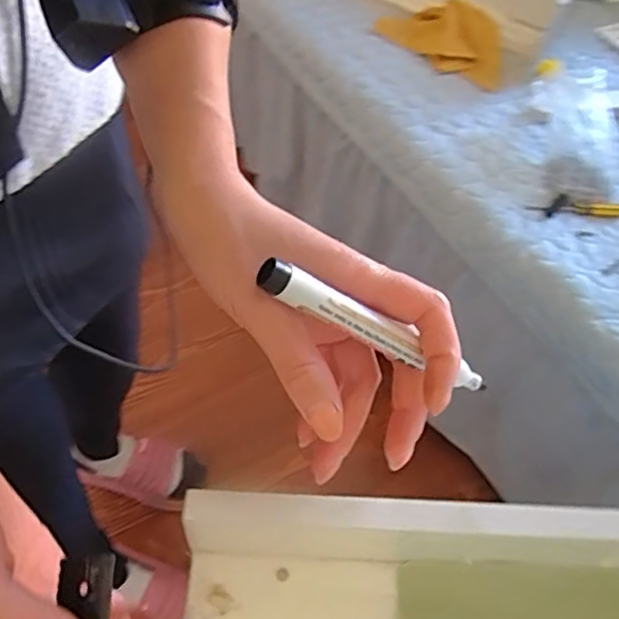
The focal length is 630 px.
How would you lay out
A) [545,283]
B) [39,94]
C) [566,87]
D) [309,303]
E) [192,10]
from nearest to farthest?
[309,303], [192,10], [39,94], [545,283], [566,87]

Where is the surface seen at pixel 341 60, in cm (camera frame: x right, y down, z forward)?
(5.1, -40.3, 99.2)

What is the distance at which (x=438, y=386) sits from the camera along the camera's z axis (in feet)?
0.861

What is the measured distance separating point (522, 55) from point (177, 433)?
0.851m

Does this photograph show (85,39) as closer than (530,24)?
Yes

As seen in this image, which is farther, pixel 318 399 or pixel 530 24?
pixel 530 24

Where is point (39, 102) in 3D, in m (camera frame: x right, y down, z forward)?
(-0.180, -0.138, 0.413)

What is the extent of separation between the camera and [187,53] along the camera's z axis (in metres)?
0.278

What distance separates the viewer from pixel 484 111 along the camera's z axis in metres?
0.957

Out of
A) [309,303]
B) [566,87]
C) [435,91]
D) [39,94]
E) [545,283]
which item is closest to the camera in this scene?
[309,303]

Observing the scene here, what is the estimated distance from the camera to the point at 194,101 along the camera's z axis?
0.274 meters

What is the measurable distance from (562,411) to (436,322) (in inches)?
23.04

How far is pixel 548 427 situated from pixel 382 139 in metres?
0.454

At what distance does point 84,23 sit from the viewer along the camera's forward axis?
250 mm

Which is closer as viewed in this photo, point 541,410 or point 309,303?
point 309,303

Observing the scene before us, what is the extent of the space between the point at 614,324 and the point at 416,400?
543mm

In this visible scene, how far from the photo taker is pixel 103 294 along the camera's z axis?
22.78 inches

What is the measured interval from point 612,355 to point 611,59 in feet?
1.954

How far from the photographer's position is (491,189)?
0.847 metres

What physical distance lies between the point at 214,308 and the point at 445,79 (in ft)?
1.817

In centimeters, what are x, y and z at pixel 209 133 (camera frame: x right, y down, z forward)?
(-4.4, -7.8, 27.3)

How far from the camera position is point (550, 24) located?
3.430 feet

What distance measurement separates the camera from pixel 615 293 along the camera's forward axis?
0.760 meters
